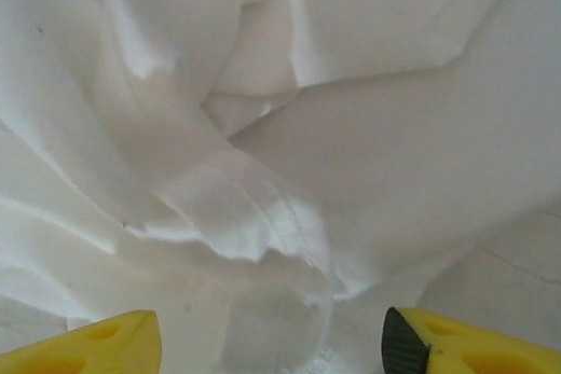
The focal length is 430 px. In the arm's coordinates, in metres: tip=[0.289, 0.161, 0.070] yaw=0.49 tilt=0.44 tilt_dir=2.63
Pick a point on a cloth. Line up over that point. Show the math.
Cloth: pixel (105, 46)
Where the gripper would land: (307, 264)
Offset right in the image ≈ -0.071 m
Offset up in the image ≈ 0.074 m
Image right, in the arm's axes = (cos(yaw), sin(yaw)) = (cos(0.49), sin(0.49)) = (0.882, 0.471)
Image up, in the arm's axes = (-sin(yaw), cos(yaw)) = (-0.471, 0.882)
Move = offset right × image right + offset up × image up = -0.071 × (0.882, 0.471) + 0.074 × (-0.471, 0.882) = (-0.097, 0.032) m
Goal = tip + move = (0.289, 0.161) + (-0.097, 0.032) = (0.192, 0.193) m
Distance to move = √((-0.097)² + 0.032²) = 0.102 m
Lined up before the move (within 0.02 m)? 0.102 ≥ 0.02, so no
